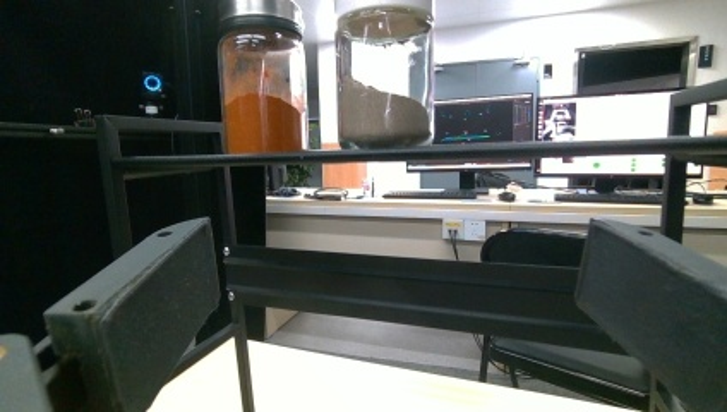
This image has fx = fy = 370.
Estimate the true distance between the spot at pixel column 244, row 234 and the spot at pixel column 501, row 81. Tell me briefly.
Roughly 8.8 feet.
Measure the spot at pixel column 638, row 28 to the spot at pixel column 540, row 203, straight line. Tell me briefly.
They're about 8.0 feet apart.
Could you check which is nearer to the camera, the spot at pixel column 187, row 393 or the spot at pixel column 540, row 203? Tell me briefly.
Pretty sure it's the spot at pixel column 187, row 393.
